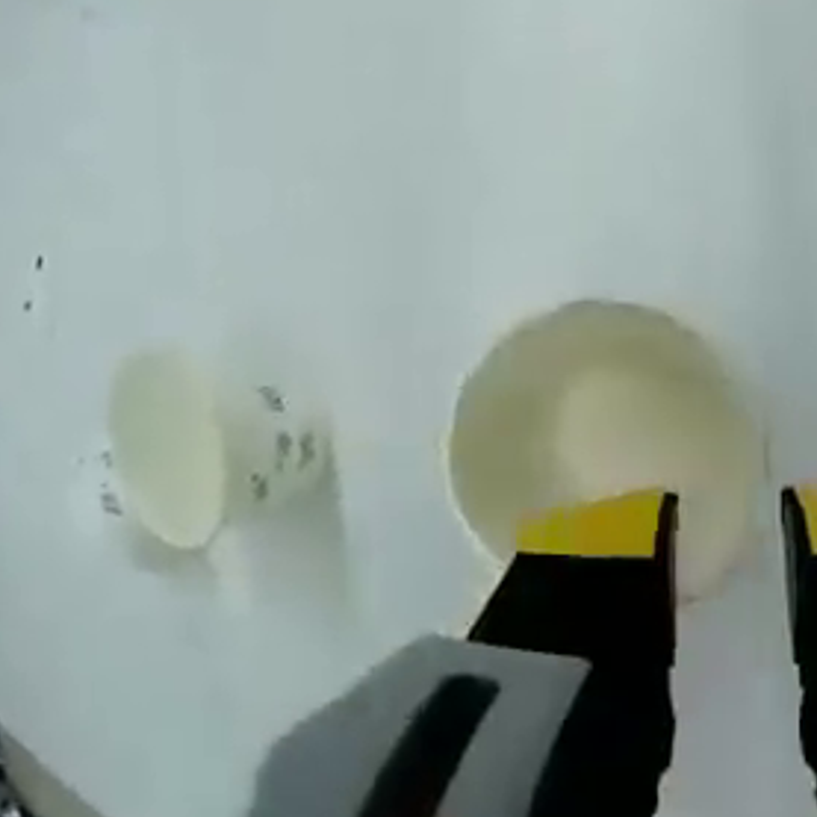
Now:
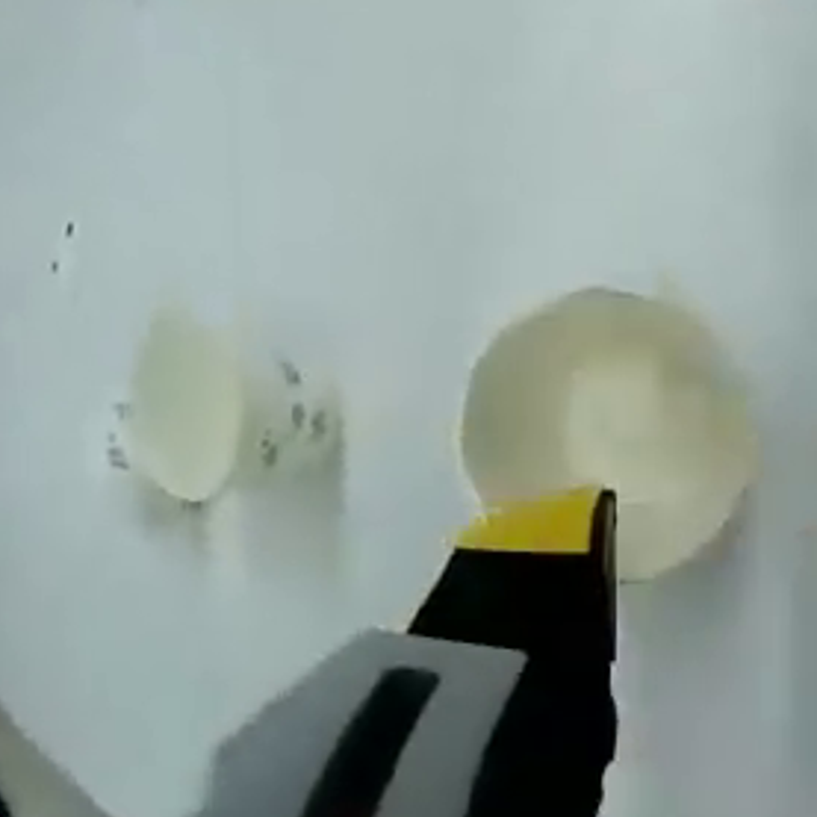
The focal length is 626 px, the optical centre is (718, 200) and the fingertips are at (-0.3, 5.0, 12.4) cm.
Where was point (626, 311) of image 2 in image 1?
[615, 322]
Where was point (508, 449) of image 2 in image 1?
[498, 469]
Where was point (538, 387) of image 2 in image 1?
[527, 405]
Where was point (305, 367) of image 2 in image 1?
[287, 393]
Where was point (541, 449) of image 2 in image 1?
[532, 468]
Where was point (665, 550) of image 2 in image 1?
[703, 556]
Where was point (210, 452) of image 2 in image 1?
[199, 497]
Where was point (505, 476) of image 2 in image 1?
[495, 497]
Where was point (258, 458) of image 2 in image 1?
[248, 492]
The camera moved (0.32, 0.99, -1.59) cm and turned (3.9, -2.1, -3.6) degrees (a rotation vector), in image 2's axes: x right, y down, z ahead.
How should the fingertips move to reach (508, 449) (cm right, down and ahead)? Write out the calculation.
Match in image 1: (498, 469)
Lens distortion: too large to triangulate
Depth by eye: about 14.1 cm
Right of the camera: about -5.2 cm
Down from the camera: about 6.2 cm
From the fingertips = (right, down, depth) - fingertips = (-5.2, 6.2, 14.1) - (-0.3, 5.0, 12.4) = (-4.9, 1.2, 1.7) cm
Between the fingers? no
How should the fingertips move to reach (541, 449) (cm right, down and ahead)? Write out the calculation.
Match in image 1: (532, 468)
Lens distortion: too large to triangulate
Depth by eye: about 14.5 cm
Right of the camera: about -4.5 cm
Down from the camera: about 6.3 cm
From the fingertips = (right, down, depth) - fingertips = (-4.5, 6.3, 14.5) - (-0.3, 5.0, 12.4) = (-4.2, 1.3, 2.1) cm
Between the fingers? no
